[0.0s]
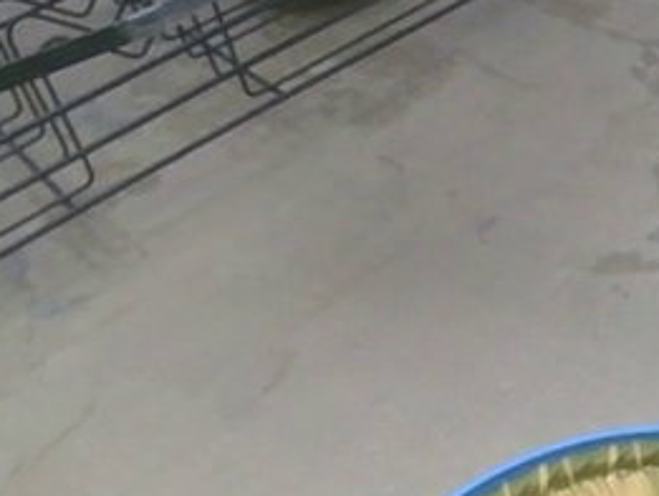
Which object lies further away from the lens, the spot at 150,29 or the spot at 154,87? the spot at 154,87
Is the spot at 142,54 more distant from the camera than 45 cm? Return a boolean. true
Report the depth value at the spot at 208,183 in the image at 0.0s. 54.0 cm
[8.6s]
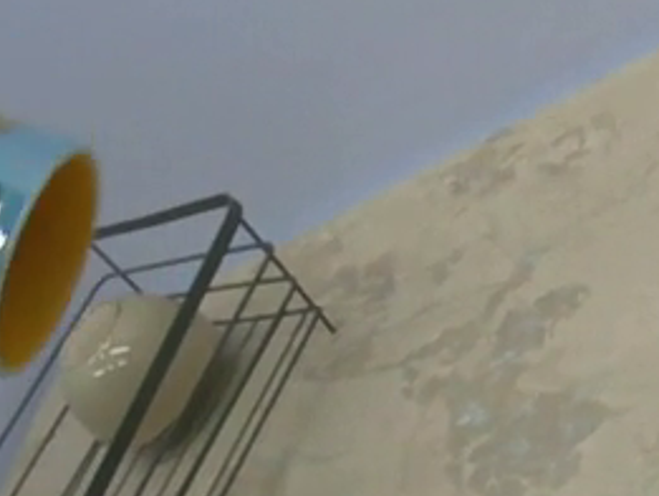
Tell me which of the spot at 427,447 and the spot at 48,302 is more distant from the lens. the spot at 427,447
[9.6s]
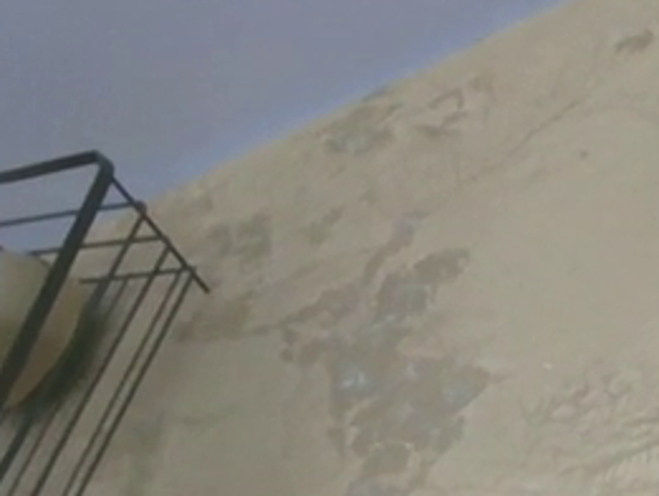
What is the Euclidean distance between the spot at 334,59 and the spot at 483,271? 24.7 cm
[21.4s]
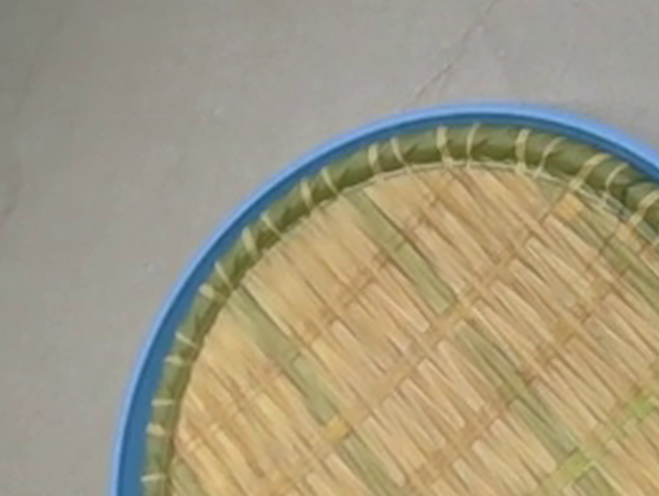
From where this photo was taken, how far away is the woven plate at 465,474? 28.8 cm
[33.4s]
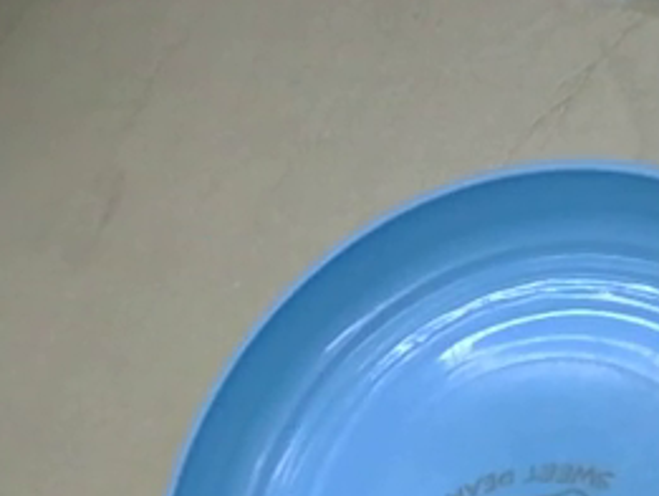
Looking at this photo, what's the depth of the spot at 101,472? 35.7 cm
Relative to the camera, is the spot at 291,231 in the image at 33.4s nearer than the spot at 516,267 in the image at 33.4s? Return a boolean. false
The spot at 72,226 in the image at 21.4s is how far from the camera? 40.5 cm
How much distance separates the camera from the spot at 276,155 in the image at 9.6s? 76.8 cm
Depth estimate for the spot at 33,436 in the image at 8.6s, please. 98.2 cm
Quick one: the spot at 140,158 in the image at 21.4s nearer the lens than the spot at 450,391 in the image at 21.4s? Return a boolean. false
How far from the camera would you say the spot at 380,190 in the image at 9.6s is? 66.3 cm
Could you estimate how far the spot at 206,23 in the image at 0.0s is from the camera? 66.6 cm
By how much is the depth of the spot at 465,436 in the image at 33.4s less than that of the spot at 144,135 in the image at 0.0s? 29.7 cm
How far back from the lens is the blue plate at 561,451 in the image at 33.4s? 27.1 cm
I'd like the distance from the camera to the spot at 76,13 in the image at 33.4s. 47.6 cm
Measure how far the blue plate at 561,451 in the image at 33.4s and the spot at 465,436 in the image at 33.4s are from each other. 2.8 cm
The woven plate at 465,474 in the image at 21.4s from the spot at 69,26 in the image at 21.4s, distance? 24.5 cm
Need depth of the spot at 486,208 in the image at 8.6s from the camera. 67.6 cm
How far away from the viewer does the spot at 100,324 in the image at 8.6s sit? 76.0 cm
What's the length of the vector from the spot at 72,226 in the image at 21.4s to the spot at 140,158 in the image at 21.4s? 3.5 cm
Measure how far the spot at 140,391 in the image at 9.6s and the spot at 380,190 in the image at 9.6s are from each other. 19.5 cm
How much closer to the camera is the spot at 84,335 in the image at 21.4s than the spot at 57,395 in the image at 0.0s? 6.6 cm
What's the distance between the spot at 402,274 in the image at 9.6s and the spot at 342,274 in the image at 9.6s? 5.0 cm
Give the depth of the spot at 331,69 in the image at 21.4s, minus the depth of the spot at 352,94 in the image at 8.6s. -39.5 cm
